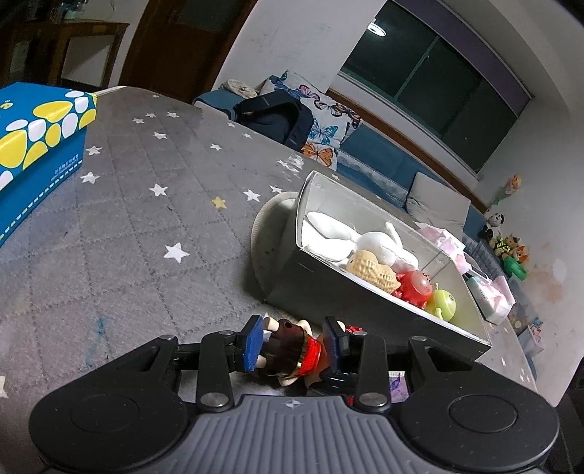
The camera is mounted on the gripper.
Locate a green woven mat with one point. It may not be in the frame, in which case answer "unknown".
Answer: unknown
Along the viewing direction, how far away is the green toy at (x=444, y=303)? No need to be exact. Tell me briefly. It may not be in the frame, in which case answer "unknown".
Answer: Its depth is about 32 cm.
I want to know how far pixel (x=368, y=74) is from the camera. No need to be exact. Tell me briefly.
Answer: It's about 212 cm away.
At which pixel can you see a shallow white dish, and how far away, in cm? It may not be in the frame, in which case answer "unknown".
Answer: unknown
